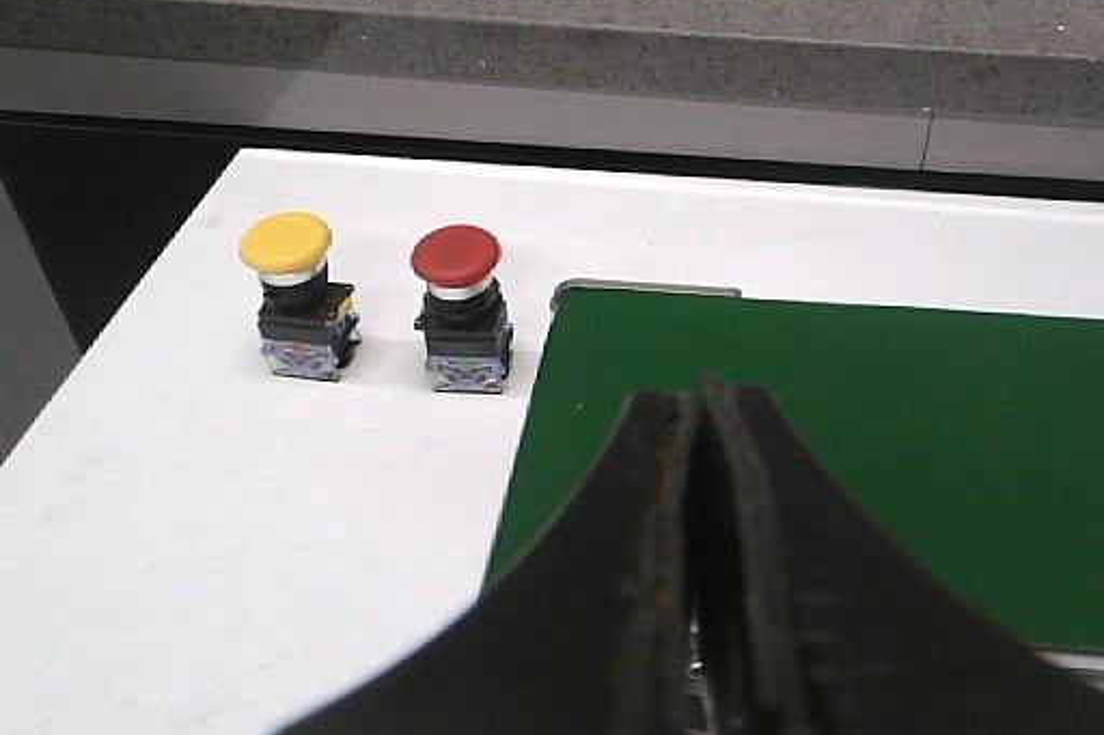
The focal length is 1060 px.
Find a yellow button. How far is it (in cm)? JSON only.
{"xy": [285, 242], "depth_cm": 47.0}
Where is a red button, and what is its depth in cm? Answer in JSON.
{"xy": [453, 257], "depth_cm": 46.5}
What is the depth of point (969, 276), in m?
0.575
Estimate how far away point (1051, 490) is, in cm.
37.6
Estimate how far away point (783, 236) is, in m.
0.599
